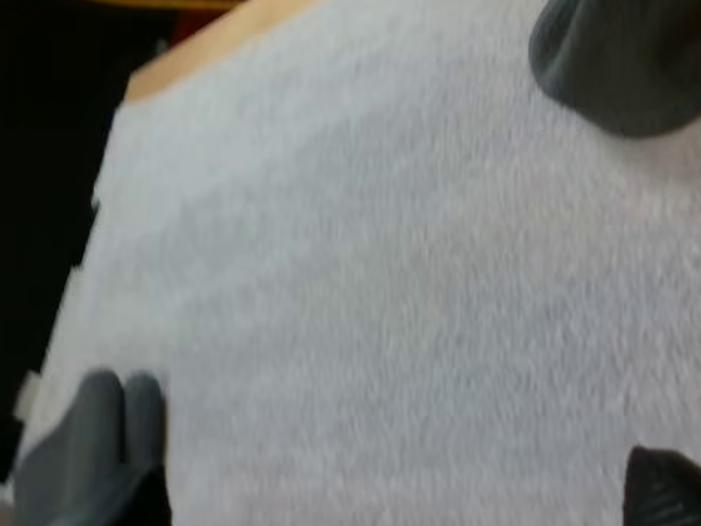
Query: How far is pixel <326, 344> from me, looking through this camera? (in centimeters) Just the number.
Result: 56.7
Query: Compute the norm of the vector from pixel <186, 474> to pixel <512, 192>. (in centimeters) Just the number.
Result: 30.2
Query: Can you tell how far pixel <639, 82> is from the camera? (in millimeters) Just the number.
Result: 435
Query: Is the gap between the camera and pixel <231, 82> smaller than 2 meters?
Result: yes
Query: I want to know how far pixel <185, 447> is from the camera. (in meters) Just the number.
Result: 0.639
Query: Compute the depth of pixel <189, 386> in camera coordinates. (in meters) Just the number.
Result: 0.670
